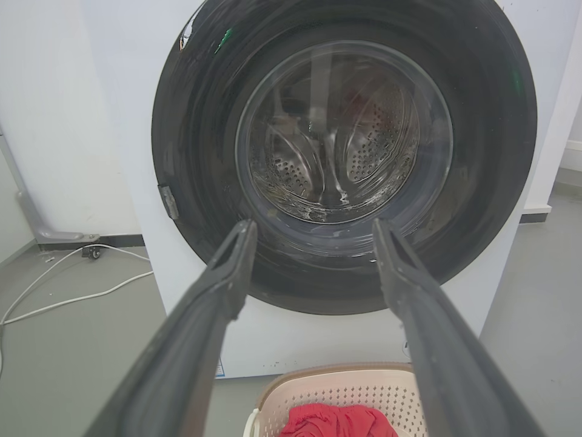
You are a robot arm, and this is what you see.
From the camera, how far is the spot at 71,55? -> It's 0.864 meters away.
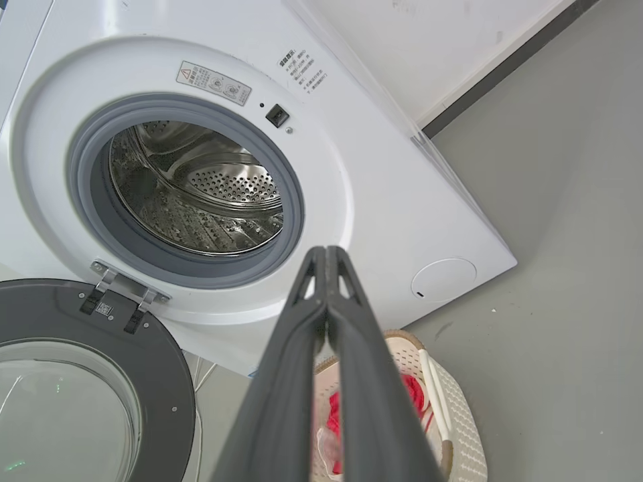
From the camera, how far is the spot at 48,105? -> It's 0.391 meters away.
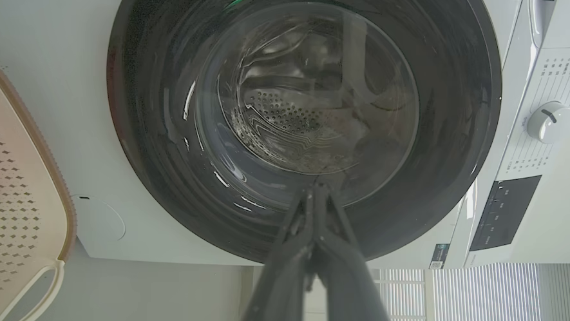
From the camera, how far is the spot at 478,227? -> It's 0.508 meters away.
